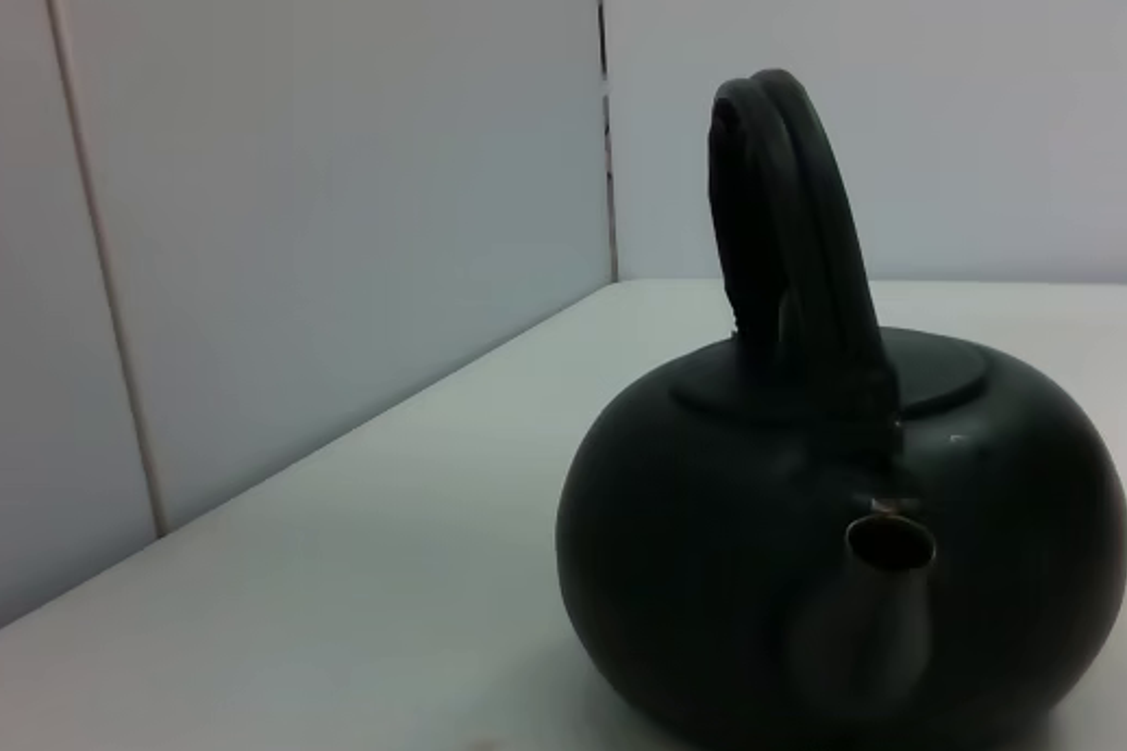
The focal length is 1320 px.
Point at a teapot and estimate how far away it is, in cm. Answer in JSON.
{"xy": [799, 575], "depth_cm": 26.8}
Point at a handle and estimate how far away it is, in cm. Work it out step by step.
Pixel: (784, 223)
Opposite edges: (741, 80), (840, 446)
Size in pixels = √((840 − 741)² + (446 − 80)²) = 379 px
True size ≈ 8.3 cm
Depth = focal length × true size / size in pixels = 1320 × 8.3 / 379 = 28.9 cm
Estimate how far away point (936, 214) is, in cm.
71.3
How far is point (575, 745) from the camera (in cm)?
33.5
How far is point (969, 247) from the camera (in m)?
0.713
